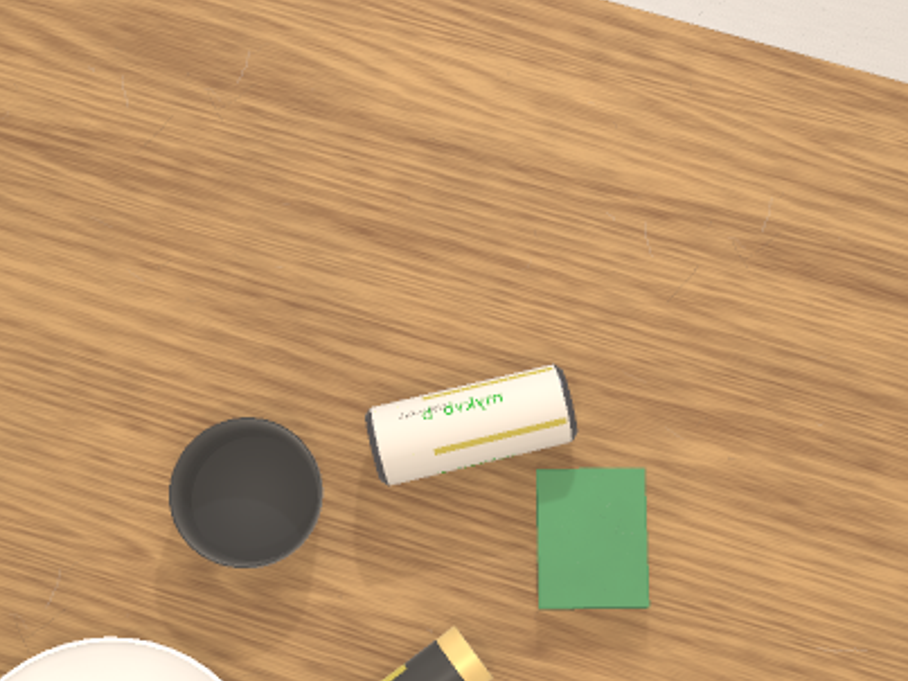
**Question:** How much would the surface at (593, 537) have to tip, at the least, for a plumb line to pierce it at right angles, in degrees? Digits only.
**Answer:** 0

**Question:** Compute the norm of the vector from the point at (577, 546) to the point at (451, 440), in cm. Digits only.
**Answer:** 11

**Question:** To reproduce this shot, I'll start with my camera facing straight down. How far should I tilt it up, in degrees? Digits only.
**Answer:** 15

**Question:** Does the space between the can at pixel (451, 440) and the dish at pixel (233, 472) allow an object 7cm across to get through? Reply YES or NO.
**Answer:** NO

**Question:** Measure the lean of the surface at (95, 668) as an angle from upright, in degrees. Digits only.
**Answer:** 69

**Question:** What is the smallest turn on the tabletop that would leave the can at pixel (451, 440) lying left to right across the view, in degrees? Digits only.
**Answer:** 13

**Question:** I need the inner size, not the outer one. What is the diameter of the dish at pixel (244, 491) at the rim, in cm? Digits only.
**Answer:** 10

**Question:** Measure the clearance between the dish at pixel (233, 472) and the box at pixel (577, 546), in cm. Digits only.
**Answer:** 14

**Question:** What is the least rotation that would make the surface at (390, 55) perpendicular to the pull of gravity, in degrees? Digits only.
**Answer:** 0

